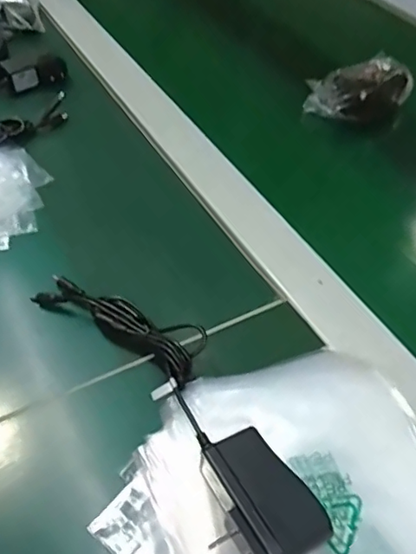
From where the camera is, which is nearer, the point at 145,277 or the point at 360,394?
the point at 360,394

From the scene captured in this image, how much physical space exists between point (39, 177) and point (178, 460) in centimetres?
31.8

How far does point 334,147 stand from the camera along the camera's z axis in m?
0.664

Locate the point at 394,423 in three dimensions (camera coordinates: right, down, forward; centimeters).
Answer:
(11.8, 9.4, 35.9)

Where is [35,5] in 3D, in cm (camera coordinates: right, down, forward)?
(-24.6, -38.7, 77.6)

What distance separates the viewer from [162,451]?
1.171 feet

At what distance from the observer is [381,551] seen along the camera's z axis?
30.8 cm

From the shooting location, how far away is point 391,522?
31.8cm

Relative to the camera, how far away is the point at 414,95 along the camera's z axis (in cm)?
66.2

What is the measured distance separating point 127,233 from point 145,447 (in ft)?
0.944

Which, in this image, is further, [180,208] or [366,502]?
[180,208]

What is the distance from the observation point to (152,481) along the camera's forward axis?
1.124 ft

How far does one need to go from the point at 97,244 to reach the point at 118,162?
0.307ft

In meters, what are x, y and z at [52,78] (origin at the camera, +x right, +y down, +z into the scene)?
(-0.182, -0.232, 0.635)

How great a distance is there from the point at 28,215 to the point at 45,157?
4.45 inches

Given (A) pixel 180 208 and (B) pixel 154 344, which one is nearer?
(B) pixel 154 344

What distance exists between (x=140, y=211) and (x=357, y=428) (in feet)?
1.075

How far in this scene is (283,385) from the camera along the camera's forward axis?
379 millimetres

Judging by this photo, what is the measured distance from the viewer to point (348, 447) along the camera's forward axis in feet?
1.149

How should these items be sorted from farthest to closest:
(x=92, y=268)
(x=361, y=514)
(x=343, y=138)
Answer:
(x=343, y=138) > (x=92, y=268) > (x=361, y=514)

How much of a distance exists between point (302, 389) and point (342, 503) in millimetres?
77

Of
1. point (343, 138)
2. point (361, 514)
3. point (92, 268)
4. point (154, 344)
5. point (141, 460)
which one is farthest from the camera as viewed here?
point (343, 138)

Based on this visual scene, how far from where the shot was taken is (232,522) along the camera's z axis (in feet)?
0.980
